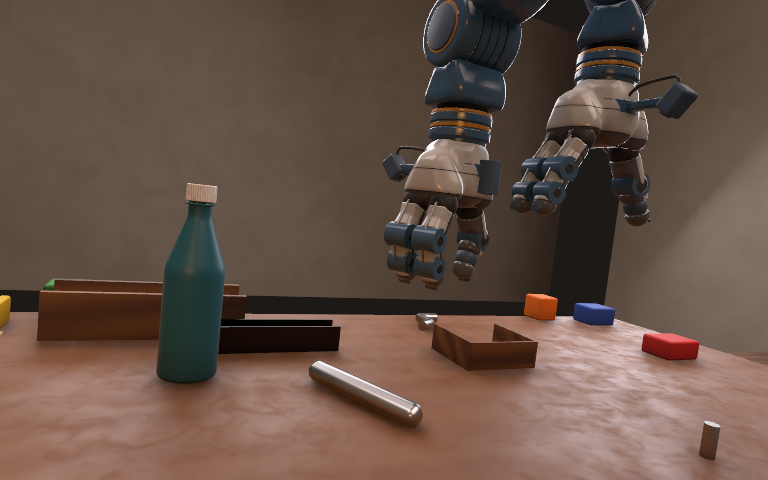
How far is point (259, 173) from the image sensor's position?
4621 millimetres

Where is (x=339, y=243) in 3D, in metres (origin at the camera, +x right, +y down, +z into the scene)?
(-0.464, 0.036, 5.022)

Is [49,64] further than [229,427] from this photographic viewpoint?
Yes

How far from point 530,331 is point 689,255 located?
3.237 metres

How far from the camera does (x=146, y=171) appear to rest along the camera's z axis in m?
4.233

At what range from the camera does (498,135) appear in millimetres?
5667

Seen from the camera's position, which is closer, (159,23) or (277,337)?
(277,337)

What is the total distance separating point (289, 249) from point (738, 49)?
3931mm

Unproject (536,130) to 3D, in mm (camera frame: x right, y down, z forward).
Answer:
(1862, -1337, 5881)

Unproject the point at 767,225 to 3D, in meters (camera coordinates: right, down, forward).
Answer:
(2.392, -0.090, 3.004)

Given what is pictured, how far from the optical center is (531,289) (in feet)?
20.073

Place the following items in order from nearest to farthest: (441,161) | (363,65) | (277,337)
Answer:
1. (441,161)
2. (277,337)
3. (363,65)

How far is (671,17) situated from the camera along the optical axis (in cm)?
369.7

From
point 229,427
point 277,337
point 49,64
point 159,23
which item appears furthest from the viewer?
point 159,23

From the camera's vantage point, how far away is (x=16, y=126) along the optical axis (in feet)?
12.567

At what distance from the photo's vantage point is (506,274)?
593.4cm

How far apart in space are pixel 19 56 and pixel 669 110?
4.783 meters

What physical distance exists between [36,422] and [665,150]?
4.166 m

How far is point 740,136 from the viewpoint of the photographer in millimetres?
3185

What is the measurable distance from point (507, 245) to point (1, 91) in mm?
5129

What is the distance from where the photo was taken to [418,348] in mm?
661

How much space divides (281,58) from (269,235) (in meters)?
1.696
